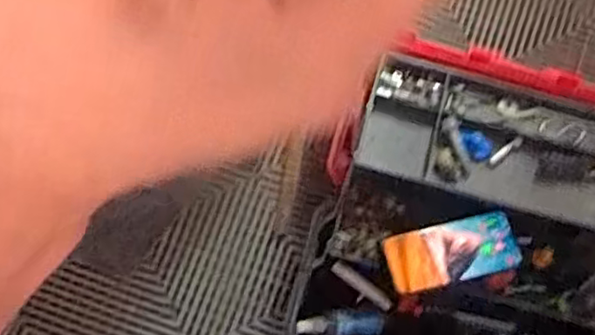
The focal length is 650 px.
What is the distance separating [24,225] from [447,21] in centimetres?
97.9

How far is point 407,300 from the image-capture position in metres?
0.895

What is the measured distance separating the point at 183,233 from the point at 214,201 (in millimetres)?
65

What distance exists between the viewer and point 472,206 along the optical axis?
824 millimetres

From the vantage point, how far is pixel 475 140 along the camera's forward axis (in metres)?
0.791

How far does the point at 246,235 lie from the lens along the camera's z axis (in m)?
0.956

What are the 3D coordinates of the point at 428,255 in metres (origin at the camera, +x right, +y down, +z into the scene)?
(0.159, 0.106, 0.782)

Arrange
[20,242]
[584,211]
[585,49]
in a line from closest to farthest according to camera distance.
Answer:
[20,242] → [584,211] → [585,49]

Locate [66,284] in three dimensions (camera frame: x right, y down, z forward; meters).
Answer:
(-0.334, 0.170, 0.932)

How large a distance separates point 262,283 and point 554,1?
0.665 meters

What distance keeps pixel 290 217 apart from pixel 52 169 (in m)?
0.814

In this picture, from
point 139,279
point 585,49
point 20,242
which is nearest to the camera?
point 20,242

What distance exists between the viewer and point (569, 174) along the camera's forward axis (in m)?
0.794

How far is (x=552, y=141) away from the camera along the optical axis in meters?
0.810

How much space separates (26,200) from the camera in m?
0.149

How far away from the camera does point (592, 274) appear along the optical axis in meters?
0.813

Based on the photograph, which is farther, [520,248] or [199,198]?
[199,198]

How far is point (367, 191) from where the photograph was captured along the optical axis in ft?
2.733

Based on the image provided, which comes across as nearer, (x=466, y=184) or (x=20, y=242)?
(x=20, y=242)

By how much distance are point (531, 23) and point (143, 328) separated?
778 millimetres

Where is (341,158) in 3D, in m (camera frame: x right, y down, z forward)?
(0.064, -0.013, 0.941)

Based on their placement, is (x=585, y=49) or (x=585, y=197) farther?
(x=585, y=49)

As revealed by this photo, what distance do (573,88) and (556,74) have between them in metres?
0.029
